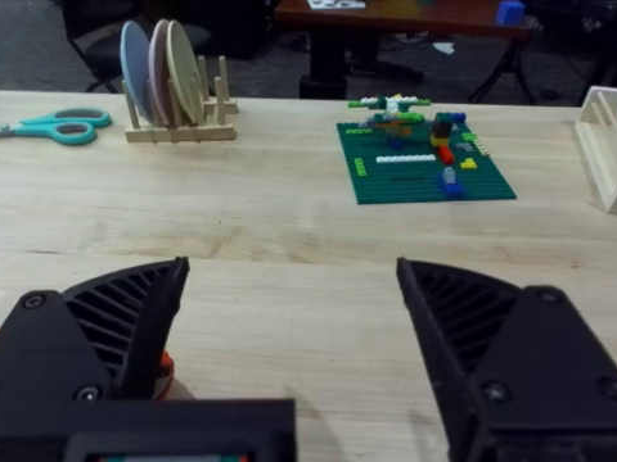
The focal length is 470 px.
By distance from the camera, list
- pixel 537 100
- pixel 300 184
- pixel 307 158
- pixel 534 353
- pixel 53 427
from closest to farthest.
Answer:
pixel 53 427 < pixel 534 353 < pixel 300 184 < pixel 307 158 < pixel 537 100

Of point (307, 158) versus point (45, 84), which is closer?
point (307, 158)

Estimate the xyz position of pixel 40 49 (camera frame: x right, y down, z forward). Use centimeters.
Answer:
(-176.5, -120.0, 300.2)

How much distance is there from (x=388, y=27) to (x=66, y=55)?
2.431 m

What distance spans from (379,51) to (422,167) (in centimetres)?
281.7

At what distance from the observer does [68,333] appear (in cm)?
12.4

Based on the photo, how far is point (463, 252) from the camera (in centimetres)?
42.0

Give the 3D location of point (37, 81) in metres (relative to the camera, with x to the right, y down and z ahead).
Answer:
(-1.568, -0.869, 2.645)

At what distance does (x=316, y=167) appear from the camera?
0.516m

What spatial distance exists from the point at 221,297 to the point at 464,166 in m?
0.301

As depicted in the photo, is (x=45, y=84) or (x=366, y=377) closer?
(x=366, y=377)

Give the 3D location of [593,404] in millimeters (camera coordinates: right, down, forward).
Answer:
(61, 38, 104)

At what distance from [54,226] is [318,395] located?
0.292 m

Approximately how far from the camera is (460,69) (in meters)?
2.900

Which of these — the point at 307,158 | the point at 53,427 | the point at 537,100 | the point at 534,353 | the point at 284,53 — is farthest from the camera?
the point at 284,53

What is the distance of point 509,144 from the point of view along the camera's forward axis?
563 millimetres

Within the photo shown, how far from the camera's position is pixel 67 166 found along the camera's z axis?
1.654ft

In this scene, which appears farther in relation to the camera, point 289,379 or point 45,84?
point 45,84

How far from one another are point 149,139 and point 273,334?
0.314 m

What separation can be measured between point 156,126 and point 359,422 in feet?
1.320

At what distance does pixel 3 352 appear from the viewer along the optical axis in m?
0.117

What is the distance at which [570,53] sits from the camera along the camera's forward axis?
310.5 cm

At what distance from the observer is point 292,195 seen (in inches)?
18.72
